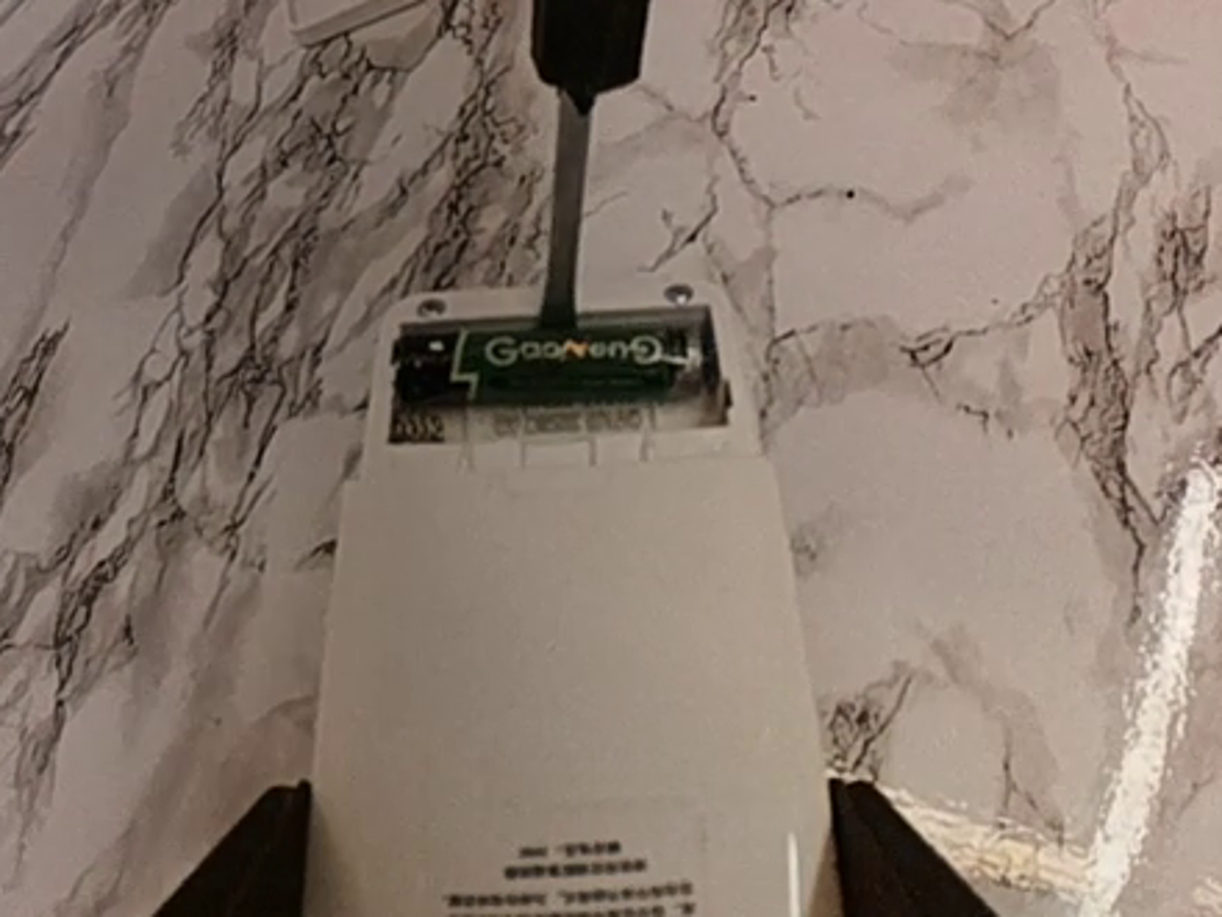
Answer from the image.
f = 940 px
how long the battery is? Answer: around 4.4 cm
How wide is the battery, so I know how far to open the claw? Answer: around 1.0 cm
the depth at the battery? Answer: around 13.0 cm
